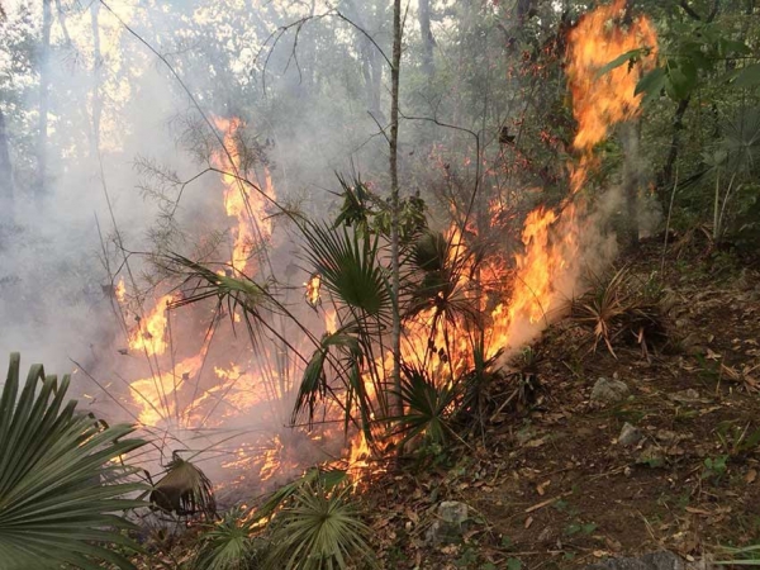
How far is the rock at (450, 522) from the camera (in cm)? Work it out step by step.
Endpoints: (457, 501), (438, 545)
Real size ≈ 27.5 cm
Apparent size = √((457 - 438)² + (545 - 501)²) = 48 px
Focal length ≈ 500 px
Depth = focal length × real size / apparent size = 500 × 27.5 / 48 = 286.5 cm
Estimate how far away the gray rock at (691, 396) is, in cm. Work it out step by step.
Endpoints: (669, 399), (708, 399)
Real size ≈ 25.6 cm
Apparent size = 708 - 669 = 39 px
Depth = focal length × real size / apparent size = 500 × 25.6 / 39 = 328.2 cm
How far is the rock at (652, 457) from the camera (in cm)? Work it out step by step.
Endpoints: (635, 459), (665, 459)
Real size ≈ 16.8 cm
Apparent size = 665 - 635 = 30 px
Depth = focal length × real size / apparent size = 500 × 16.8 / 30 = 280.0 cm
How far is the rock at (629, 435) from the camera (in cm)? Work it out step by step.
Endpoints: (634, 425), (624, 446)
Real size ≈ 14.4 cm
Apparent size = √((634 - 624)² + (446 - 425)²) = 23 px
Depth = focal length × real size / apparent size = 500 × 14.4 / 23 = 313.0 cm
